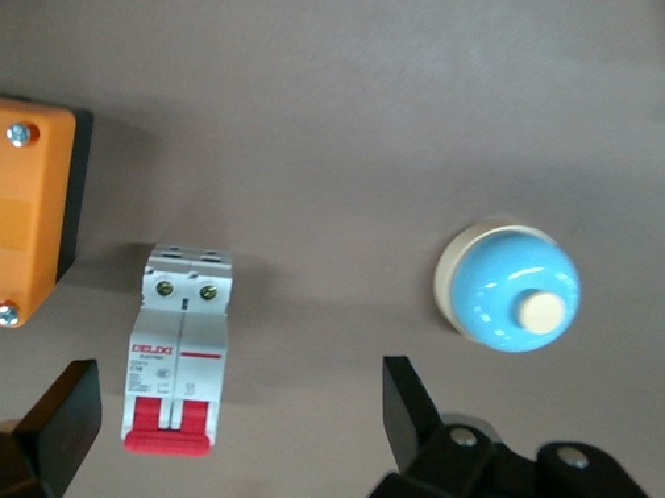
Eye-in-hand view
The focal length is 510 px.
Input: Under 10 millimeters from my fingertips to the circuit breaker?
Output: No
